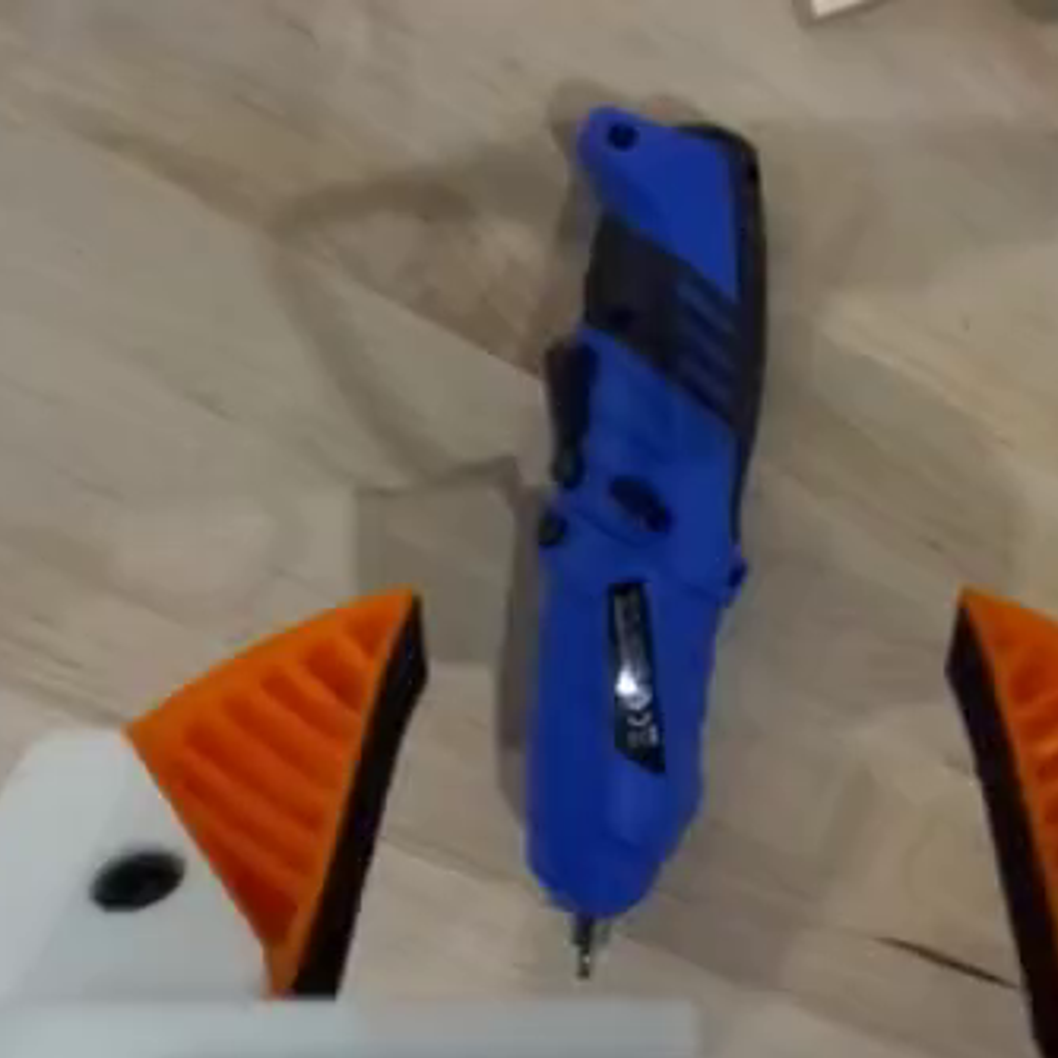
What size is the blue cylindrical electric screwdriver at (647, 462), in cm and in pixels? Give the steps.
Real size ≈ 19.7 cm
Edges: (618, 916), (670, 126)
Size in pixels = √((670 − 618)² + (916 − 126)²) = 792 px
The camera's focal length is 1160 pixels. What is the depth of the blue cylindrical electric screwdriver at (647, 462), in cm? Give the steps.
Depth = focal length × real size / size in pixels = 1160 × 19.7 / 792 = 28.9 cm
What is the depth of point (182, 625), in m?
0.31
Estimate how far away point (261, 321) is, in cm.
28.9
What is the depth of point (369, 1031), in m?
0.11
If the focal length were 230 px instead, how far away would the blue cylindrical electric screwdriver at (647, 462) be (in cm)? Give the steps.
Depth = focal length × real size / size in pixels = 230 × 19.7 / 792 = 5.7 cm
